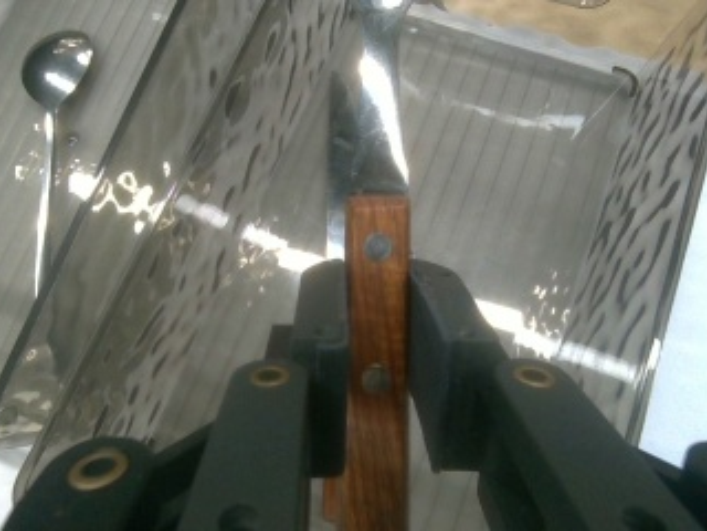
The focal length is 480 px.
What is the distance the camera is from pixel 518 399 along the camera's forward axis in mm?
63

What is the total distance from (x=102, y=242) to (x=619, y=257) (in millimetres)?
185

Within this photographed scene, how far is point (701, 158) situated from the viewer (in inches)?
5.77

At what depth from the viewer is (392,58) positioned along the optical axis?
87 millimetres

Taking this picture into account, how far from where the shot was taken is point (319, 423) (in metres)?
0.07

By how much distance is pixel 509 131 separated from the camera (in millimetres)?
235

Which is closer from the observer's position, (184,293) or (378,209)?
(378,209)

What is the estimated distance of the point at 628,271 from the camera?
169 millimetres

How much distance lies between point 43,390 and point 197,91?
127mm

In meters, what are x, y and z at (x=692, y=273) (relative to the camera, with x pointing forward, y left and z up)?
(0.219, -0.151, -0.003)

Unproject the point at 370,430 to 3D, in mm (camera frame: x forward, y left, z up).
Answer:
(84, -3, -29)

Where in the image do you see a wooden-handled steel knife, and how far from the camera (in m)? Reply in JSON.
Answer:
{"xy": [374, 255], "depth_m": 0.082}

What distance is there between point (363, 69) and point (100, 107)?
211 millimetres

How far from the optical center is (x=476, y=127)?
23.6 cm

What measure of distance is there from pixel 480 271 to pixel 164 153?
14.3cm

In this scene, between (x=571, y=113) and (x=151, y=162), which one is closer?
(x=151, y=162)

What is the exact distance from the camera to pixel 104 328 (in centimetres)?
13.9

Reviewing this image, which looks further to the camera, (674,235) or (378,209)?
(674,235)
